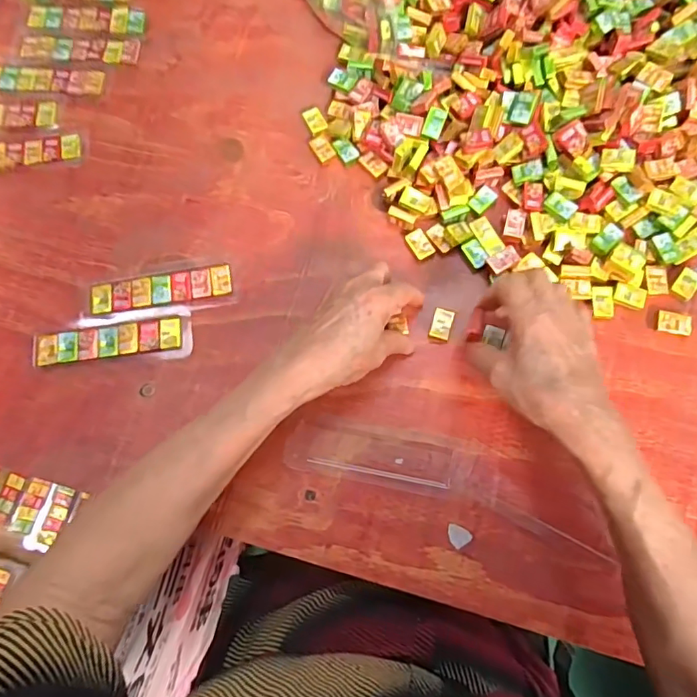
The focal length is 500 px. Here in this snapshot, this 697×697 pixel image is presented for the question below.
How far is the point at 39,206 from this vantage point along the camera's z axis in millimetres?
461

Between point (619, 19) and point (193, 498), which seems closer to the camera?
point (193, 498)

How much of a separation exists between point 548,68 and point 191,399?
42.3cm

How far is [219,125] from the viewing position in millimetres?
482

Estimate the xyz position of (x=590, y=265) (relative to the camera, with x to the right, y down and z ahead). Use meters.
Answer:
(0.204, -0.070, 0.425)

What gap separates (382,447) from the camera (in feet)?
1.310

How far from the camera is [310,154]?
46.8cm

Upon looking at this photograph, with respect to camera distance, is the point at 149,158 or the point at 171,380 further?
the point at 149,158

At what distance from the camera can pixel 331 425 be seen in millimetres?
406

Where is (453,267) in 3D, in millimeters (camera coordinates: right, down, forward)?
(92, -71, 441)

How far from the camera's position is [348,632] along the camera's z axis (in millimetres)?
386

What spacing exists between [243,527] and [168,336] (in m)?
0.167

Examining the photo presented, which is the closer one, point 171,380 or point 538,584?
point 538,584

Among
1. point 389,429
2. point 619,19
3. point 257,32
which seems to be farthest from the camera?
point 257,32

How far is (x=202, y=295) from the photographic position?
430 mm

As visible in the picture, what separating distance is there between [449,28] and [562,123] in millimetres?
149

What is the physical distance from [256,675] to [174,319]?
269 millimetres

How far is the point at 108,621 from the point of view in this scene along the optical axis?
29.5 centimetres

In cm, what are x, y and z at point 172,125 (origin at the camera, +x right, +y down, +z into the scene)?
(-17.0, -21.5, 48.5)

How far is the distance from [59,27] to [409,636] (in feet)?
2.137

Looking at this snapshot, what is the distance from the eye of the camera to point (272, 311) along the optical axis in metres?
0.433

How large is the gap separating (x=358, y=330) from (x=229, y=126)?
0.876 ft

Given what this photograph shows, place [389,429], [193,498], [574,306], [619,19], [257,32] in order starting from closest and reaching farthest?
[193,498] < [574,306] < [389,429] < [619,19] < [257,32]
